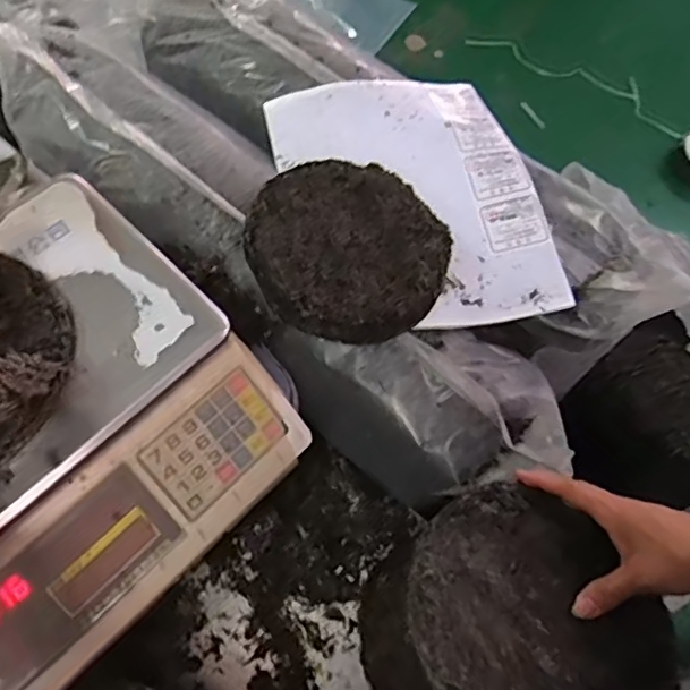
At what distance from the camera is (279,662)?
0.668m

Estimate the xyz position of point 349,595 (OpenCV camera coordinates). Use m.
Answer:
(0.003, 0.259, 0.695)

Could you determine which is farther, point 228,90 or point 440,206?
point 228,90

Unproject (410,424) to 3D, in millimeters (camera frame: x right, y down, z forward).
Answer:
(62, 75, 630)

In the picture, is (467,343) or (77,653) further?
(467,343)

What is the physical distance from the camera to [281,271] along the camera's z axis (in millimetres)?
609

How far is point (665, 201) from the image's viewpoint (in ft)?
6.043

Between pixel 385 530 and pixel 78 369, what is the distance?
384 mm

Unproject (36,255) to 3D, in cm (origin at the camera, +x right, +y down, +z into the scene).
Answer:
(-26.1, -7.6, 52.0)

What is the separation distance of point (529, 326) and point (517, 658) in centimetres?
32.6

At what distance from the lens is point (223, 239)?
0.671 m

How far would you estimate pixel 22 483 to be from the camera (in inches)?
17.61

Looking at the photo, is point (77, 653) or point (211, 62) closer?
point (77, 653)

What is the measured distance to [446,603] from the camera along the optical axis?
51.0cm

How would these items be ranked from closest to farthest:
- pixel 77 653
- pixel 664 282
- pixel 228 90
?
pixel 77 653, pixel 664 282, pixel 228 90

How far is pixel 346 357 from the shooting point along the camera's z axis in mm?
646

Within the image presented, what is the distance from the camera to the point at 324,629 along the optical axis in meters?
0.681

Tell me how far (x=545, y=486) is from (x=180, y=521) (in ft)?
1.000

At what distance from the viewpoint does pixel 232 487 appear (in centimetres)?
53.5

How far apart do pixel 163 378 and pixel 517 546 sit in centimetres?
31.7

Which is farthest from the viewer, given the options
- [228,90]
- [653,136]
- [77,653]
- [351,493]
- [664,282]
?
[653,136]

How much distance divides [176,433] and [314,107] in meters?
0.435

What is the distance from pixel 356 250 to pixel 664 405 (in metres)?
0.496
